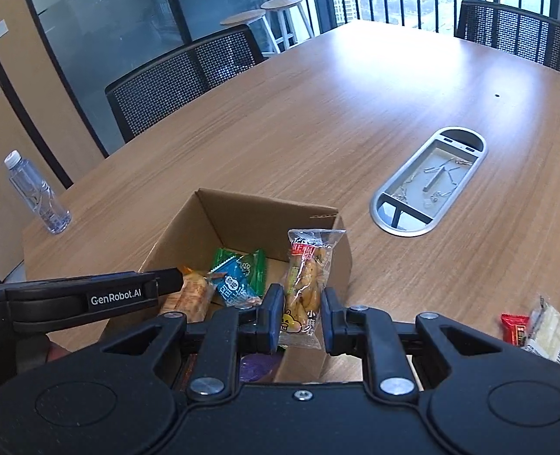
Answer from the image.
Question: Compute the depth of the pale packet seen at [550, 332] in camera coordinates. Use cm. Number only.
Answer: 20.9

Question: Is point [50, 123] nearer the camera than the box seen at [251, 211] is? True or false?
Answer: false

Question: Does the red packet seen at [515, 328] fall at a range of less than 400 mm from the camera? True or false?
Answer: true

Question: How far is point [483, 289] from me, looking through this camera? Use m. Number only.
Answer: 0.288

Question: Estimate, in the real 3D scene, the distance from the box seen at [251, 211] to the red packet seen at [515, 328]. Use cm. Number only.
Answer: 28.3

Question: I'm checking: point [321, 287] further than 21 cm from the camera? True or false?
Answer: false

